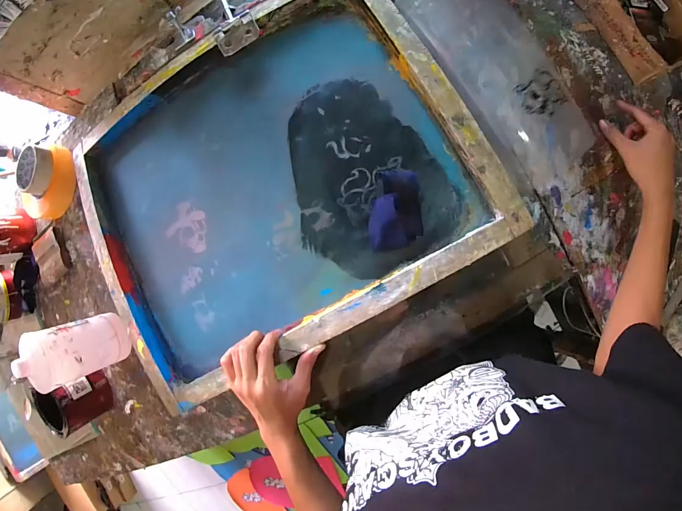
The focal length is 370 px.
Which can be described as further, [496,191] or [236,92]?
[236,92]

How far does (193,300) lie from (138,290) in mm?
98

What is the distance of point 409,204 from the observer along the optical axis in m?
0.426

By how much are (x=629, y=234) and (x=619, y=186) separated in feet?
0.246

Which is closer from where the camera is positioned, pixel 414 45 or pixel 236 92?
pixel 414 45

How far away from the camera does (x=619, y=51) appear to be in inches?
14.93

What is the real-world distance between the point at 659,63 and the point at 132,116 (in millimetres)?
781

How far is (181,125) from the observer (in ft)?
1.621

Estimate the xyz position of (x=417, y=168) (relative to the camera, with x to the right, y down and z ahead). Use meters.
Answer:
(0.093, -0.107, 0.442)

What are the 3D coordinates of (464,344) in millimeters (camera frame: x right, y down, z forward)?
(167, 126, 486)

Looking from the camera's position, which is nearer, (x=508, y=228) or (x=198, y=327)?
(x=508, y=228)

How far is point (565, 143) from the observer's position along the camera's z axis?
0.441m

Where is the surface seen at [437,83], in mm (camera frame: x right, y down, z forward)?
(109, -204, 398)

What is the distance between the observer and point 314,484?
0.423 metres

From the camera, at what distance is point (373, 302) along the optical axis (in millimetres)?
419

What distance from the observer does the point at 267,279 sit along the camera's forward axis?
47.4 centimetres

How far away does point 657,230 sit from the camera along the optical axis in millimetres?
320

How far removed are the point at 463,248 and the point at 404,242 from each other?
0.071 meters

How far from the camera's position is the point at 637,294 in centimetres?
33.1

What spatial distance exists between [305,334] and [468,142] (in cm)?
29.3

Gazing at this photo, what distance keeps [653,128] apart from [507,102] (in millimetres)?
210
